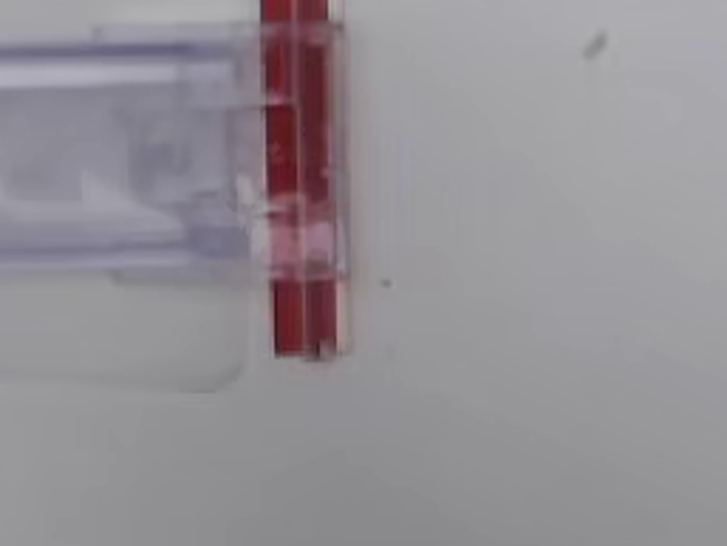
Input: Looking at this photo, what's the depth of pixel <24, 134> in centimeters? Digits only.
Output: 20.4
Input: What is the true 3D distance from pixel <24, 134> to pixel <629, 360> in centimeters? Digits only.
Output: 10.1
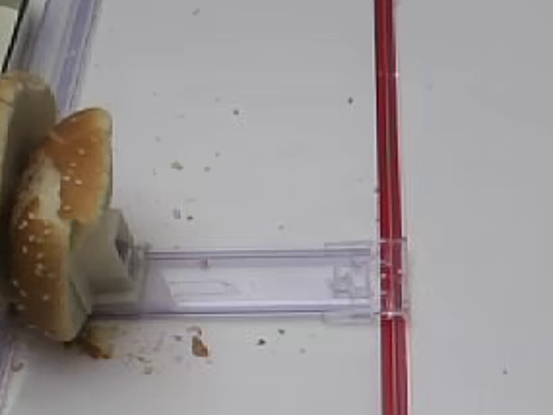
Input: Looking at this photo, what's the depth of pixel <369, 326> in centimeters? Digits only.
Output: 39.2
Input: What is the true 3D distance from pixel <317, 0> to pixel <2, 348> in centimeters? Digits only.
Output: 25.4
